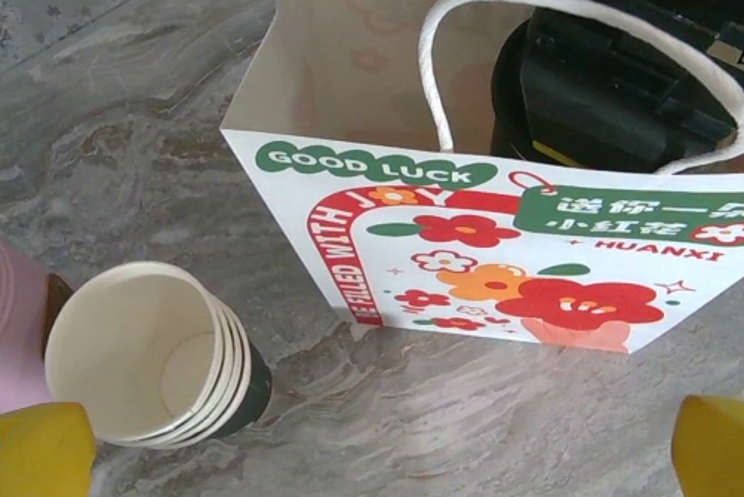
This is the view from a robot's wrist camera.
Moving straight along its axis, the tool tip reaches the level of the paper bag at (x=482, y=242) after 16.5 centimetres.
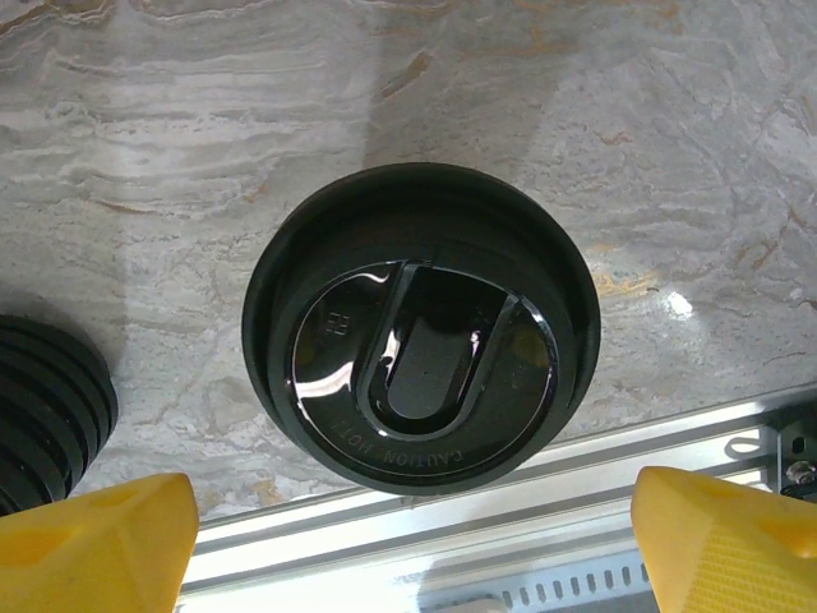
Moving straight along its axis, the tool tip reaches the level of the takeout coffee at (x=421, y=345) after 2.5 centimetres.
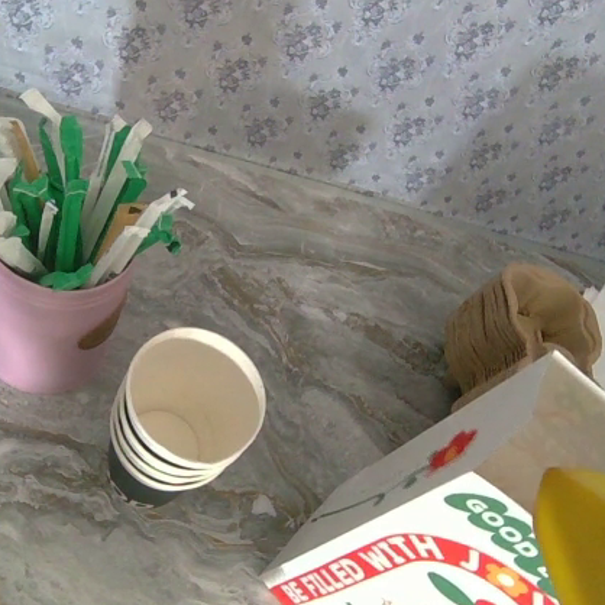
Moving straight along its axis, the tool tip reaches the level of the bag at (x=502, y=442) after 13.4 centimetres.
